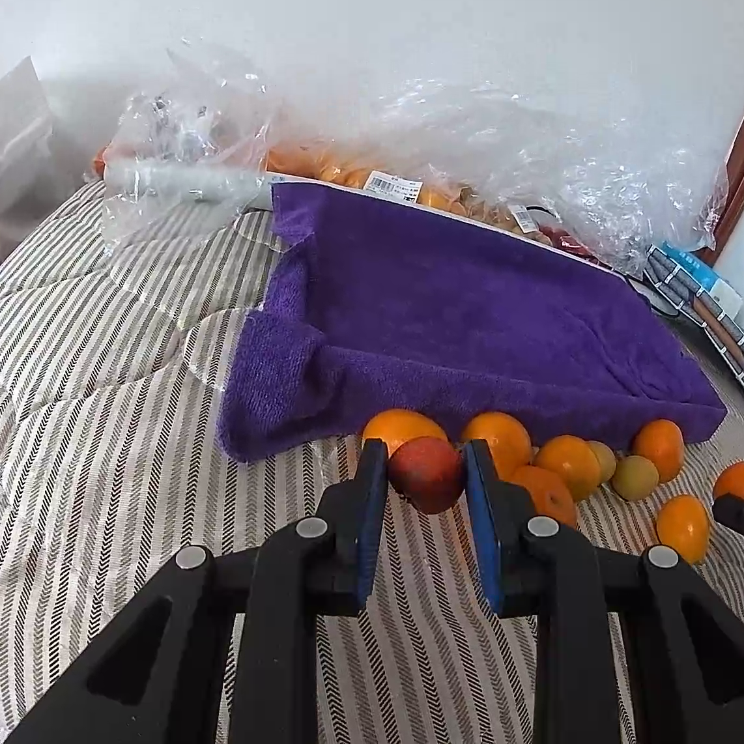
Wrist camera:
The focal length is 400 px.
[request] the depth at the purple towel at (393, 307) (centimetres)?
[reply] ~26.0 centimetres
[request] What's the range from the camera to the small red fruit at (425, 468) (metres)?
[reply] ~0.107 metres
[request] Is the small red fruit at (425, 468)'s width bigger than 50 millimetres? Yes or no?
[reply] No
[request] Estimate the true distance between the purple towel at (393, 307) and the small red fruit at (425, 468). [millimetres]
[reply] ~165 millimetres
